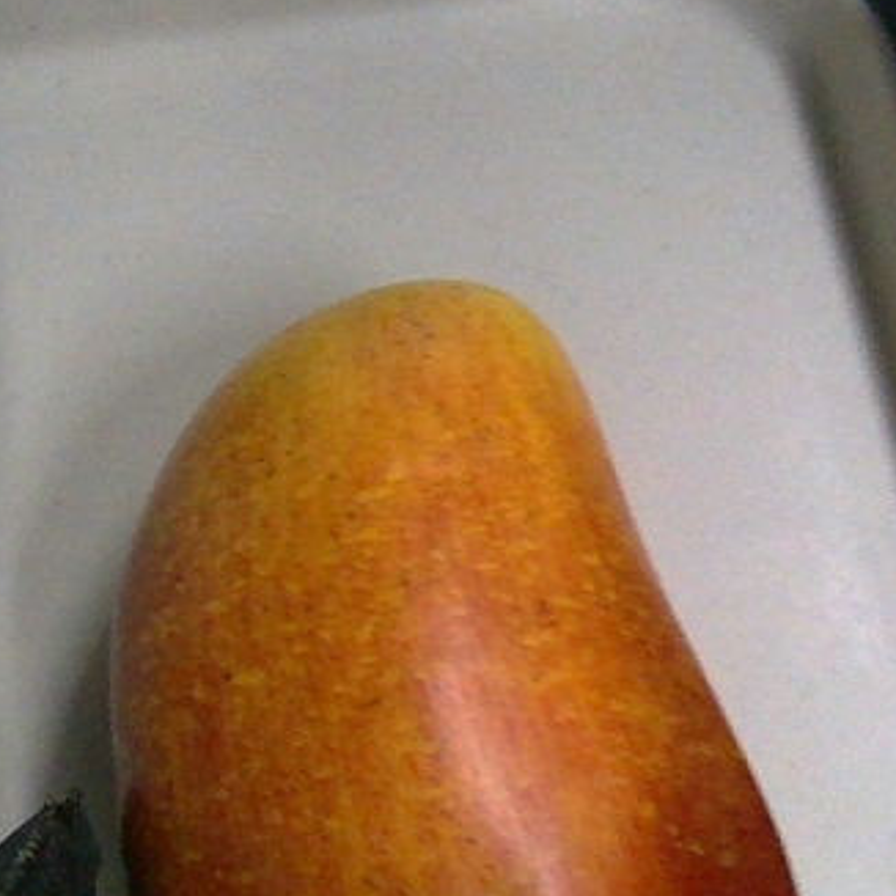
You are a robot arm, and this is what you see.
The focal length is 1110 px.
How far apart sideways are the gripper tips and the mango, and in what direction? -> Roughly 9 mm to the left for the mango.
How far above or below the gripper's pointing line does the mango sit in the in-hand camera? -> That's 12 mm up, gripper frame.
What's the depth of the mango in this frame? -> The camera is 85 mm from the mango.
